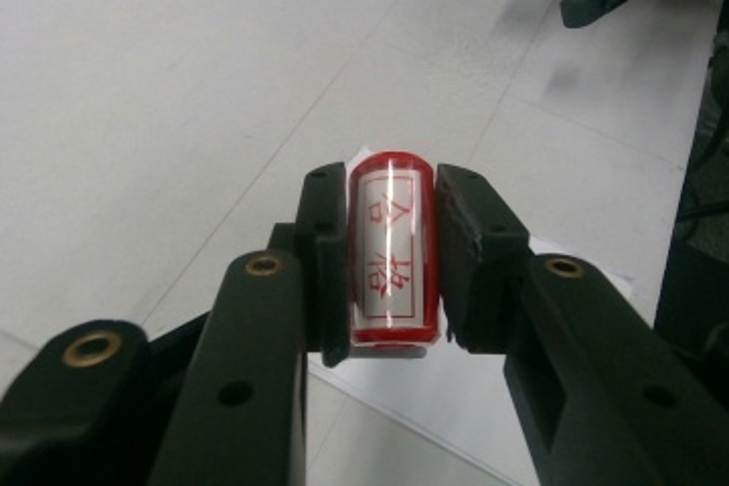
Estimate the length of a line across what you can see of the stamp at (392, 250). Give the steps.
True size ≈ 4.6 cm
Edges: (390, 152), (395, 342)
Size in the image = √((395 − 390)² + (342 − 152)²) = 190 px
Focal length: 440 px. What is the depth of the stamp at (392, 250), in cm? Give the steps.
Depth = focal length × true size ÷ size in the image = 440 × 4.6 ÷ 190 = 10.7 cm
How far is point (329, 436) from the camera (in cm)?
17.2
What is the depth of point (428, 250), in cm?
10.6
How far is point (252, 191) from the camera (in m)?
0.220
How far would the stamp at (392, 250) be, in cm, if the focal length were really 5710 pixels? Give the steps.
Depth = focal length × true size ÷ size in the image = 5710 × 4.6 ÷ 190 = 138.2 cm
